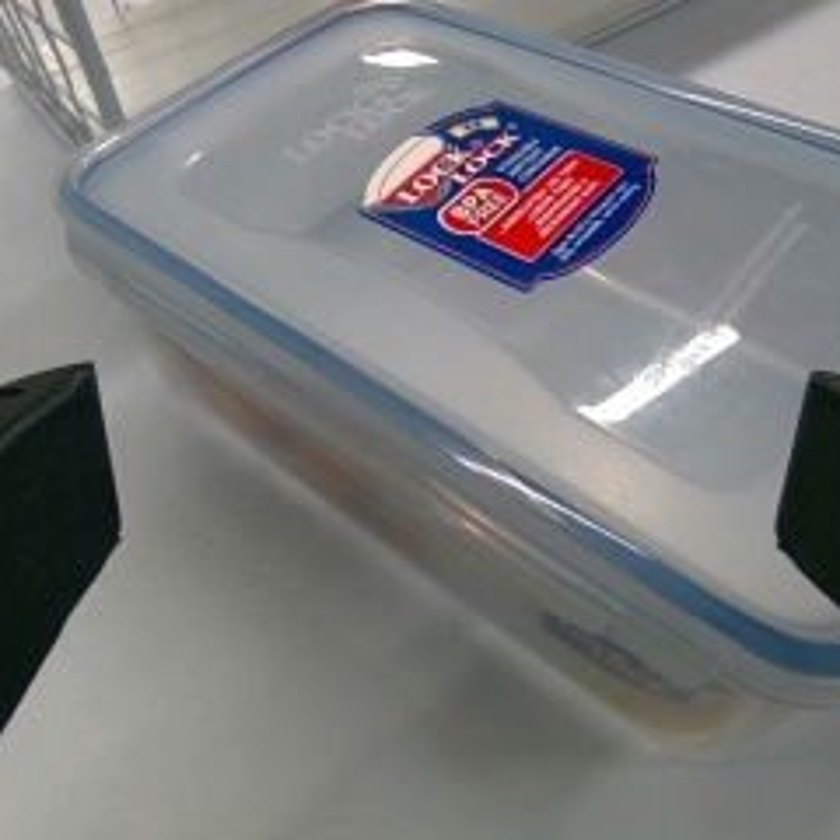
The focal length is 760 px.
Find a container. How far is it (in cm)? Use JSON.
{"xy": [565, 264], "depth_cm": 15.6}
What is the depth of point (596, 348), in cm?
14.3
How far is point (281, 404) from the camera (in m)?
0.152
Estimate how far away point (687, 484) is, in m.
0.124
